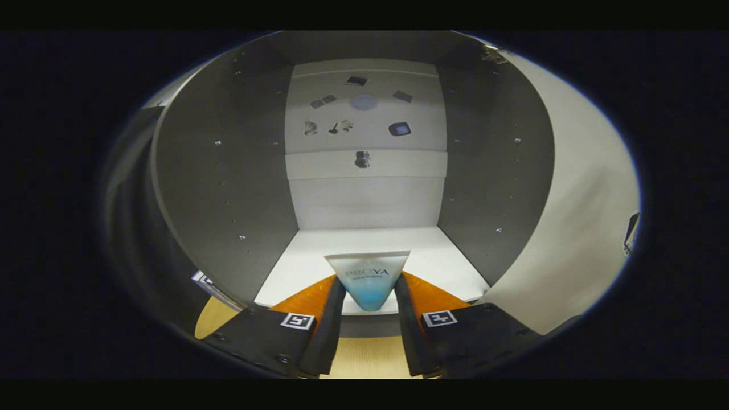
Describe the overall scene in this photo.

A fisheye view shows a two-fingered gripper with orange and black fingers holding a white and blue container marked with lettering. Ahead is a white surface between dark grey side panels, with a pale back panel that has several small dark pictures or items on it. The edges of the frame are black around the round lens view.

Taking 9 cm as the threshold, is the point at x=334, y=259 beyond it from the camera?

Yes

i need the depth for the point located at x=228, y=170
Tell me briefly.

Close to 19.1 cm.

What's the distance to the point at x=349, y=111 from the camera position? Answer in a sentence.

It's about 35.3 cm away.

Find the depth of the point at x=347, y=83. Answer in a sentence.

It's about 32.0 cm away.

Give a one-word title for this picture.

Grasp

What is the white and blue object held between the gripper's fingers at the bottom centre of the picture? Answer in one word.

Tube

